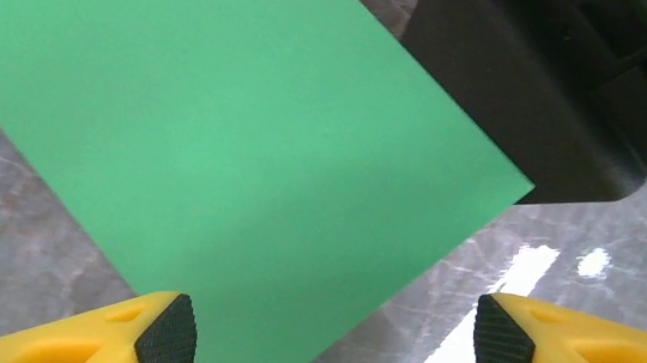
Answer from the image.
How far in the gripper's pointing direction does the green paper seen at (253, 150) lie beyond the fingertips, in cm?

3 centimeters

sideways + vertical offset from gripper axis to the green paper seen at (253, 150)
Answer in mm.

left 19 millimeters, up 21 millimeters

